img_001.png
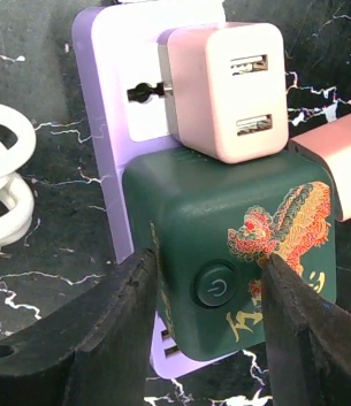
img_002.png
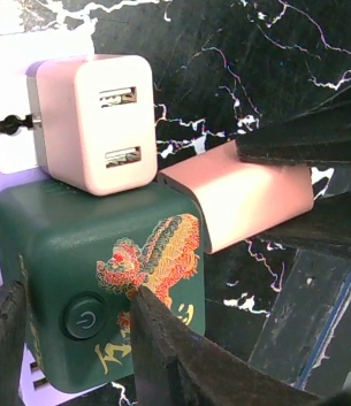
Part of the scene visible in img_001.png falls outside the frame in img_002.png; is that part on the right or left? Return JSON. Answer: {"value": "left"}
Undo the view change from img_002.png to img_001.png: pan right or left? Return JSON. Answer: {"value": "right"}
